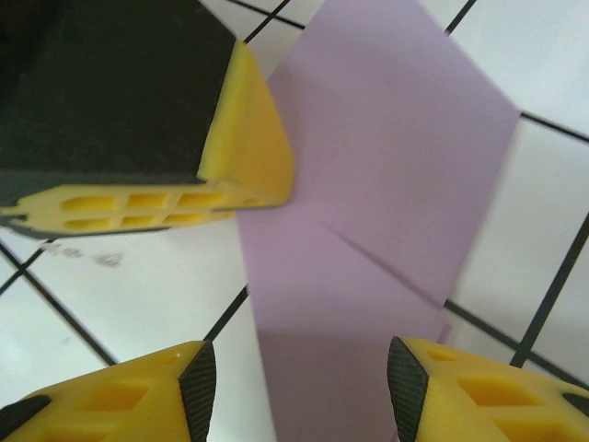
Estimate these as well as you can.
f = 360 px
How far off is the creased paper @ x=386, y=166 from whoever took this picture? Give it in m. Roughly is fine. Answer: Approximately 0.17 metres.
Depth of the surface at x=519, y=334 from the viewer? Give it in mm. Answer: Close to 134 millimetres.
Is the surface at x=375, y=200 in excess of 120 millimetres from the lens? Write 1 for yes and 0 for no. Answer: 1
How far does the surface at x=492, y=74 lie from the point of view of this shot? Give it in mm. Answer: I'd estimate 184 millimetres.
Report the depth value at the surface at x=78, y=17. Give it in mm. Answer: It's about 63 millimetres away.
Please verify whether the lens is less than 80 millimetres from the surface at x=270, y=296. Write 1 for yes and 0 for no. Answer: 0
